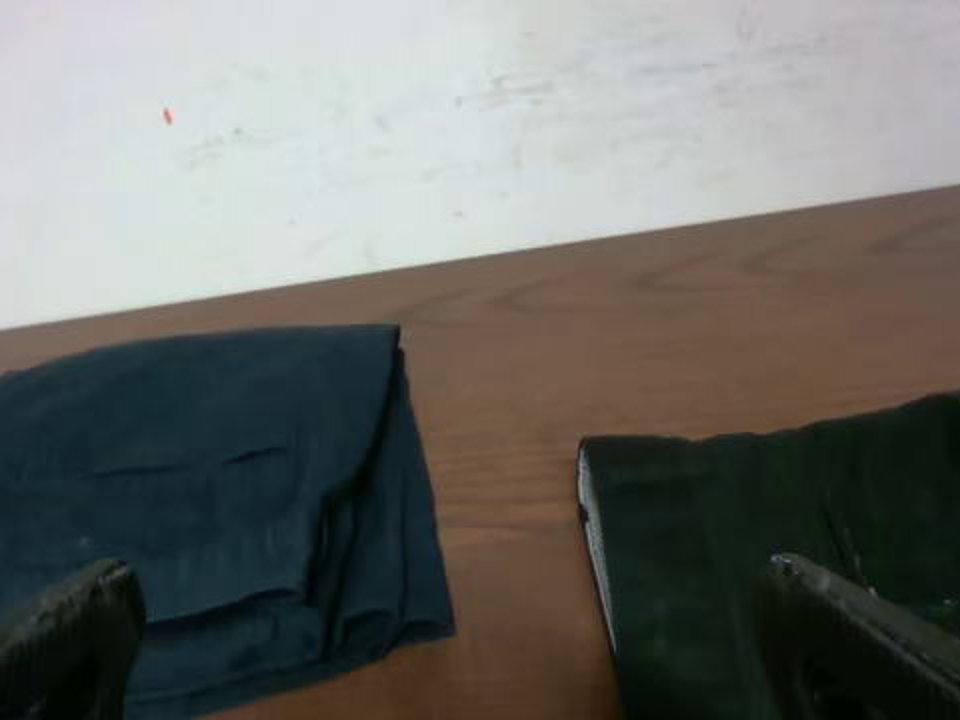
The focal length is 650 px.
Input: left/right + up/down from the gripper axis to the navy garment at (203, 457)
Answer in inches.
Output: Left by 4.8 in, then down by 4.4 in.
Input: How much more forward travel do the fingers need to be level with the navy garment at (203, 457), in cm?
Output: Around 19.4 cm.
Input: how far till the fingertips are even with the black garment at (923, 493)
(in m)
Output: Around 0.161 m.
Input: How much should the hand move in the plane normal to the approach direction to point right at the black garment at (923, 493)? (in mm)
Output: Right by 210 mm, then down by 107 mm.
